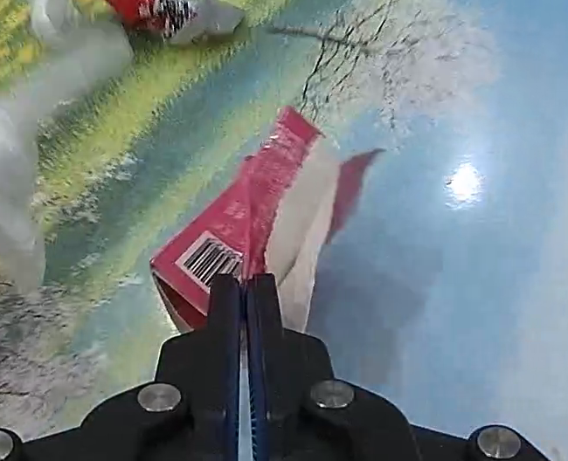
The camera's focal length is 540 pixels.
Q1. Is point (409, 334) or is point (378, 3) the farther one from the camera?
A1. point (378, 3)

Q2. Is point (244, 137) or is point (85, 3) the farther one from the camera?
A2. point (85, 3)

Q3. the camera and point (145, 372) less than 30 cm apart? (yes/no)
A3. yes

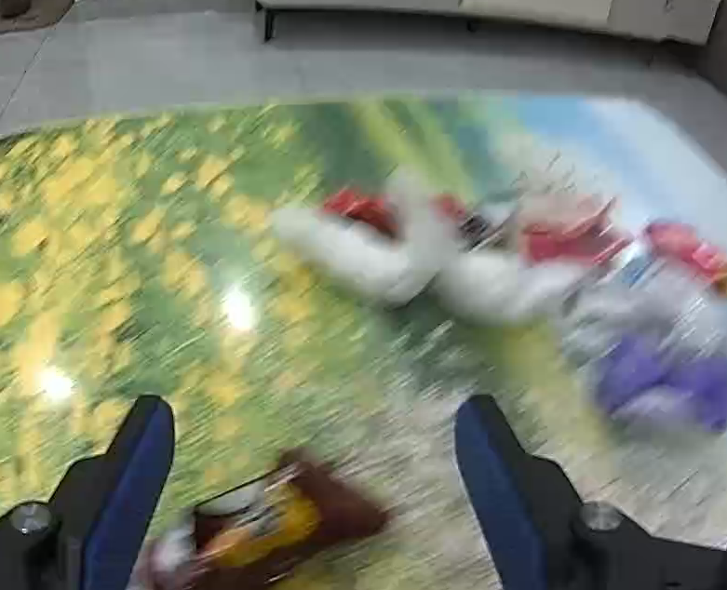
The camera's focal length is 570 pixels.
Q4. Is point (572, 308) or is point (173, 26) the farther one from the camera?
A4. point (173, 26)

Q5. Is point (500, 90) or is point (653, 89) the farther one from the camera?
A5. point (653, 89)

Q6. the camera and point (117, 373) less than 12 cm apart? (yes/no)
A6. no

